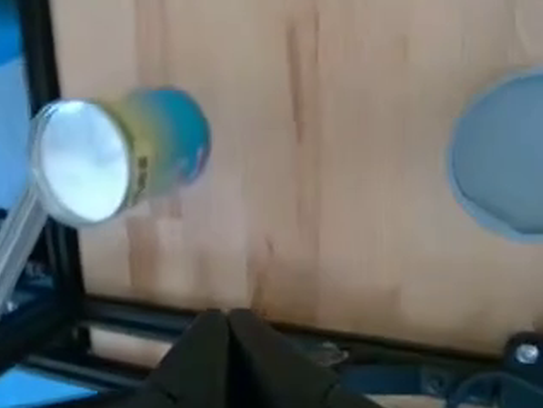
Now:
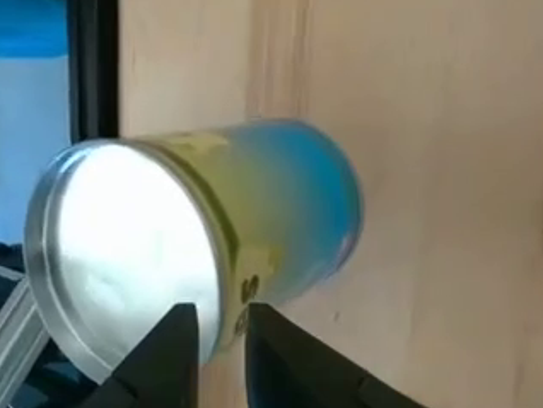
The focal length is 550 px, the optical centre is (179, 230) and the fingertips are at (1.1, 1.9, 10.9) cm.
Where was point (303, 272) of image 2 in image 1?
[173, 163]
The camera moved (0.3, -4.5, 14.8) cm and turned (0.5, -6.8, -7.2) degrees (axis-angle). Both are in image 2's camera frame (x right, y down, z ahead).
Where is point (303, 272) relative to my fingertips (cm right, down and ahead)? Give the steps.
Same point in image 1: (173, 163)
Lens distortion: small
With the camera's turn undone = (173, 163) rotated by (-0.5, 6.8, 7.2) degrees = (247, 171)
Parallax in y = 171 - 272 = -101 px
Pixels from centre = 171 - 230 = -59 px
Depth = (focal length × move down - pixels from centre × move ahead) / parallax = (550 × (-4.5) - (-59) × 14.8) / (-101) = (-2475 - (-873.2)) / (-101) = -1601.8 / (-101) = 15.9 cm
Right of the camera = (x - centre x) × depth / focal length = (303 - 179) × 15.9 / 550 = 3.6 cm
Down from the camera = (y - centre y) × depth / focal length = (272 - 230) × 15.9 / 550 = 1.2 cm
From the fingertips = (right, down, depth) - fingertips = (3.6, 1.2, 15.9) - (1.1, 1.9, 10.9) = (2.5, -0.7, 5.0) cm
Would the fingertips close on that exact spot? no
